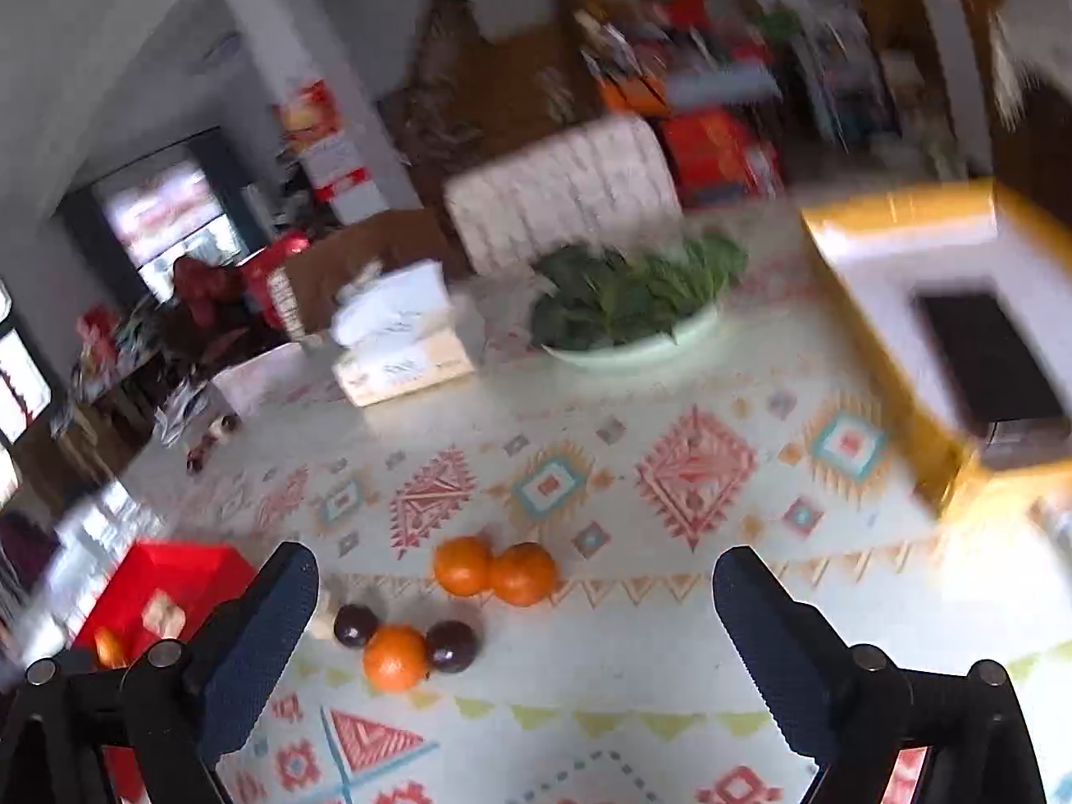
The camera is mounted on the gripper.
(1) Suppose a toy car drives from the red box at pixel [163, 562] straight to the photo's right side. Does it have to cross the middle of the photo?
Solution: yes
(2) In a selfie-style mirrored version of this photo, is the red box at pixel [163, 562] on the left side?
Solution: no
